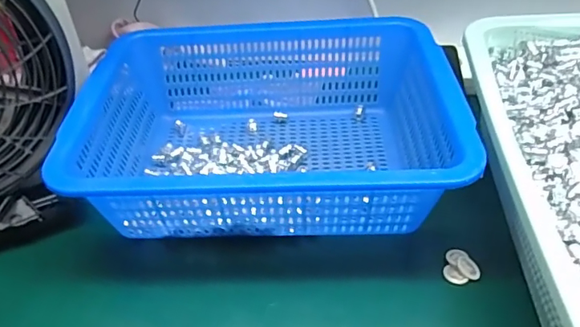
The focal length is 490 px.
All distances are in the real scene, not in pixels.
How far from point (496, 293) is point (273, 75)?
340 millimetres

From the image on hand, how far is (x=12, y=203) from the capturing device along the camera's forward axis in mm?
473

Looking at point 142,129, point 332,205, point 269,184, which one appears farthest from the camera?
point 142,129

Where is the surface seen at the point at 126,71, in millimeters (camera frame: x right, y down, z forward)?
(-181, -102, 532)

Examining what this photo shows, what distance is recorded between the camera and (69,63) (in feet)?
1.518

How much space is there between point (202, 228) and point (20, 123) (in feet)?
0.755

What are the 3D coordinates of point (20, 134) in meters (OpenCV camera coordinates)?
(-0.282, -0.030, 0.498)

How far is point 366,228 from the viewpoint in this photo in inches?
17.16

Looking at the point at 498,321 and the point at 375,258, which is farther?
the point at 375,258

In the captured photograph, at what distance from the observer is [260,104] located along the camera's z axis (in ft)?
1.947

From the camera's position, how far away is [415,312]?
0.399m

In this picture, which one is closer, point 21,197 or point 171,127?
point 21,197

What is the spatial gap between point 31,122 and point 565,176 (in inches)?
19.66

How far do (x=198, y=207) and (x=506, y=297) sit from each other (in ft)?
0.866

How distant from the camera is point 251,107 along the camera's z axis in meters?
0.595

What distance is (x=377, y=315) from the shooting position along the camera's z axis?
0.399 m

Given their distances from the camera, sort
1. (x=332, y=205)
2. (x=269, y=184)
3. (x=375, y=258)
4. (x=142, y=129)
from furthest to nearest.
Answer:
1. (x=142, y=129)
2. (x=375, y=258)
3. (x=332, y=205)
4. (x=269, y=184)

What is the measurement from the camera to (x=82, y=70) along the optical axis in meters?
0.481

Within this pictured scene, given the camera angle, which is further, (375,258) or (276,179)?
(375,258)

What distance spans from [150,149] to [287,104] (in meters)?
0.172

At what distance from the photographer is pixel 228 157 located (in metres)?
0.522

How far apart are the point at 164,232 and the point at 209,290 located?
0.223 ft

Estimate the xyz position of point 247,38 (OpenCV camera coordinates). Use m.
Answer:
(-0.049, -0.143, 0.556)
